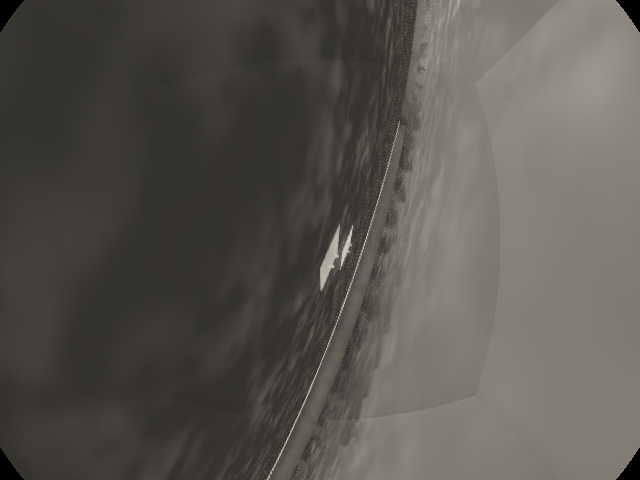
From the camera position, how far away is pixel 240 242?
95 millimetres

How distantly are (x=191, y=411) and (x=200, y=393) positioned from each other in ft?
0.039

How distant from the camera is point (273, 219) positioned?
12.0 cm

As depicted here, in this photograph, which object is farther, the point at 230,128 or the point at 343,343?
the point at 343,343

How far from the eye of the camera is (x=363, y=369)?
0.958 feet

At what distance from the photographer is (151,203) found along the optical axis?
4.7 centimetres

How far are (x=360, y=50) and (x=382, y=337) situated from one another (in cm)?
31.3

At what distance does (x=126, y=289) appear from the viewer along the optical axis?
0.044 meters

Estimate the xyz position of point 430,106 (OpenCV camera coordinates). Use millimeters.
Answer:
(217, -262, 362)

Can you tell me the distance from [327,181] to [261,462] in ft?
1.894

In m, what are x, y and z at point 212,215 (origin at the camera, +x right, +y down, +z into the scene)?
(-0.037, -0.008, 0.073)

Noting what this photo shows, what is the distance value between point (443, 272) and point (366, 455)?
0.133 meters

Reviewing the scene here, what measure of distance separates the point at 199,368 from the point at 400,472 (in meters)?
0.101

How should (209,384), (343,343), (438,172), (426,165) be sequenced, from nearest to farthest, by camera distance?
(209,384), (438,172), (426,165), (343,343)

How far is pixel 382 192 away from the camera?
6.284 ft

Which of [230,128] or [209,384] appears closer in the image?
[230,128]

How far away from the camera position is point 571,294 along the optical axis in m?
0.026

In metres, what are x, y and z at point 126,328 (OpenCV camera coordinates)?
(-0.054, 0.025, 0.044)

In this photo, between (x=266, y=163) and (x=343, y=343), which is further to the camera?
(x=343, y=343)

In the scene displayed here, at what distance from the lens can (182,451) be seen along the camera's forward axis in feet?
0.232

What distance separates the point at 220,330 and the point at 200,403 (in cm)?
4.6

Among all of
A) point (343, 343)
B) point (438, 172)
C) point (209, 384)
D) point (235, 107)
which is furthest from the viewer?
point (343, 343)

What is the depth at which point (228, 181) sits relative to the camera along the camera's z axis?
0.075 meters
